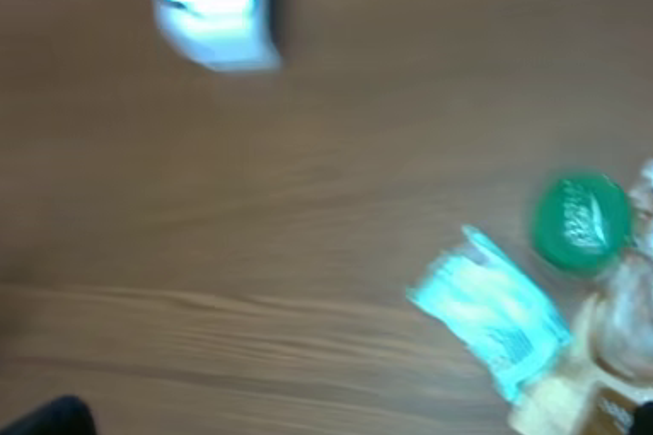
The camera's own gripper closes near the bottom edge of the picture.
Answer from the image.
Along the viewing direction, how far away is the pale green packet? Measure in centimeters. 42.1
If I'm looking through this camera, how far away is the green lid? Measure in centimeters. 35.3
